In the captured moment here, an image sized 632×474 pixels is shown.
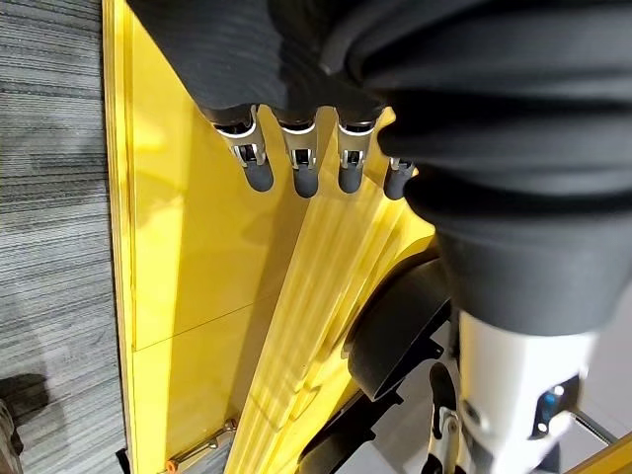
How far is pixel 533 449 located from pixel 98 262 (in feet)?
2.502

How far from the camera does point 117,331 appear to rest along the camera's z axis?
771mm

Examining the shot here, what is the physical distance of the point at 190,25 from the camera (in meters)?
0.062

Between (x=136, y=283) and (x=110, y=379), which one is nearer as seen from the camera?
(x=136, y=283)

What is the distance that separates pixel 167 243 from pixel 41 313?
34.6 cm

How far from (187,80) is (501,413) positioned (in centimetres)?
14.3

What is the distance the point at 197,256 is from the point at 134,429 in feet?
1.560

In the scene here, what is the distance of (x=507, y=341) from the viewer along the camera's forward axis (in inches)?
3.43

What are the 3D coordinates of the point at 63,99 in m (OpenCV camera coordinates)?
(-0.388, -0.234, 0.462)

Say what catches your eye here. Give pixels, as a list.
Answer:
- shelf [198,248]

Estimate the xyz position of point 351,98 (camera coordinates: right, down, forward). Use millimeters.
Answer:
(7, -40, 79)

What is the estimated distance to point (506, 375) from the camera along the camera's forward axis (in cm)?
9.7

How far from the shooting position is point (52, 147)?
487 mm

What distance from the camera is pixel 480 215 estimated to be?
6.3 centimetres

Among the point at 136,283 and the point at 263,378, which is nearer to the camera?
the point at 263,378

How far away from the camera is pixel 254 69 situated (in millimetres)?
72

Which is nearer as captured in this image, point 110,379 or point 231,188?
point 231,188

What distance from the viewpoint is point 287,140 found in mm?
131
